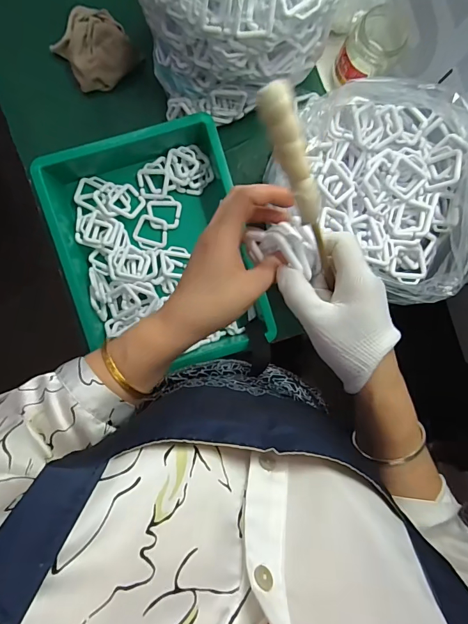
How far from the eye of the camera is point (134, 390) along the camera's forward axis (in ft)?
1.12

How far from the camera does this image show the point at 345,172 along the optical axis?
1.655ft

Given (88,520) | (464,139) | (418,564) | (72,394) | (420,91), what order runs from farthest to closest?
1. (464,139)
2. (420,91)
3. (72,394)
4. (418,564)
5. (88,520)

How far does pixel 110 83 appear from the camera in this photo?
2.029 ft

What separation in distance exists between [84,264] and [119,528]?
481 mm

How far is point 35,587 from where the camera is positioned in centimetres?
17.2

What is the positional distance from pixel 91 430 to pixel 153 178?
0.42 m

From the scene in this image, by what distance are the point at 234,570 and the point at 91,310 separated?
1.487ft

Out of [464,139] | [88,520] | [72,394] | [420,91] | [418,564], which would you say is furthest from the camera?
[464,139]

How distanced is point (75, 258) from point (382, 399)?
1.603 feet

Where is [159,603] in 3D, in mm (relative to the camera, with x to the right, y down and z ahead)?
(-34, 133, 177)

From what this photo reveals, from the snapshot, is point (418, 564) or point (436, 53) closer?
point (418, 564)

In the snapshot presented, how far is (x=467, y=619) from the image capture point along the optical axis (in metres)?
0.21

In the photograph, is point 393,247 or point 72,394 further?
point 393,247

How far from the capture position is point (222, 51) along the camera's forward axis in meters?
0.47

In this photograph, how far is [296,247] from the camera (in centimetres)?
31.5

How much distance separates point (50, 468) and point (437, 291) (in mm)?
439

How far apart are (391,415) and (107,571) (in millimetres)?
228

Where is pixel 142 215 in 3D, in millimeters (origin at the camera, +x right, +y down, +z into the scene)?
(-146, -155, 619)

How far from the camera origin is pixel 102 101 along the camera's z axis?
0.63 m

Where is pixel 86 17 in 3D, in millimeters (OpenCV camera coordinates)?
(-224, -448, 591)

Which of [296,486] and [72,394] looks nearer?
[296,486]

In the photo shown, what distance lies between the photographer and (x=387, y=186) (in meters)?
0.51
